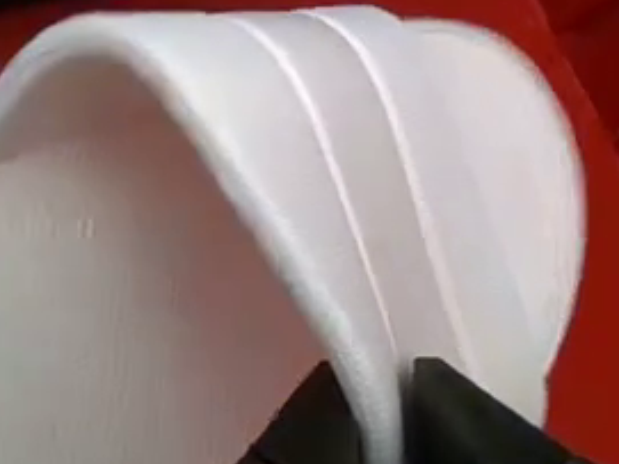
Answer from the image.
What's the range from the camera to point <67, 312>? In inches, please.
5.2 in
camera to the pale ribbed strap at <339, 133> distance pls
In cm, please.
10.9 cm
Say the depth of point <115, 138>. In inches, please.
5.3 in
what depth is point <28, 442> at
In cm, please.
12.5 cm
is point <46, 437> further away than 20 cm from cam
no
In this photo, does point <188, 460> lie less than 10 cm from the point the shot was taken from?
no
